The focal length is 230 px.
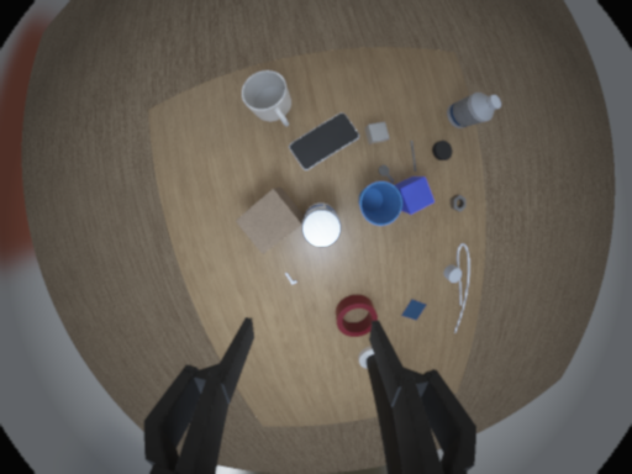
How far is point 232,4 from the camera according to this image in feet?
3.19

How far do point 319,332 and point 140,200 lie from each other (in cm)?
161.6

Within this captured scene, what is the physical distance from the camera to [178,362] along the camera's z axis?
1.73 meters

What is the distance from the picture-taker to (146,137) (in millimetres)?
1229

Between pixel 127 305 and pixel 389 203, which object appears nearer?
pixel 389 203

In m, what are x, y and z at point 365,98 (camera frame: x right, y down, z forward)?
(0.116, -0.322, 0.453)

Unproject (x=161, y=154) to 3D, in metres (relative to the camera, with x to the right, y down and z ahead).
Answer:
(-0.412, -0.218, 0.482)

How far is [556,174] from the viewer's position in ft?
4.07

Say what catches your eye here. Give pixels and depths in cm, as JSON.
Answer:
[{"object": "phone", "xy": [324, 141], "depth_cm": 47.3}, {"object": "can", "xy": [321, 225], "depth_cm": 41.6}, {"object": "block", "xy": [415, 194], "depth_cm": 43.5}, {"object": "cup", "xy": [380, 203], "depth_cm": 51.0}, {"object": "key", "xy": [385, 172], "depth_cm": 49.2}, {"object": "box", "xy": [270, 220], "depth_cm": 42.8}]

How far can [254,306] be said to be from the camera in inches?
22.98

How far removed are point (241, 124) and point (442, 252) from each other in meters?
0.60

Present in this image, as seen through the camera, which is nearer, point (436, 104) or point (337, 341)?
point (436, 104)

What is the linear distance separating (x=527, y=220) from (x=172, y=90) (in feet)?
9.76

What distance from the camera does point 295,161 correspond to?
0.49 metres

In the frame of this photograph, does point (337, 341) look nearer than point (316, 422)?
Yes

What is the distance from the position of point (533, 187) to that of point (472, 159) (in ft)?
5.49

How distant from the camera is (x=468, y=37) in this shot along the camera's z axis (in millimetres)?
1001

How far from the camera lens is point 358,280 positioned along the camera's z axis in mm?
562
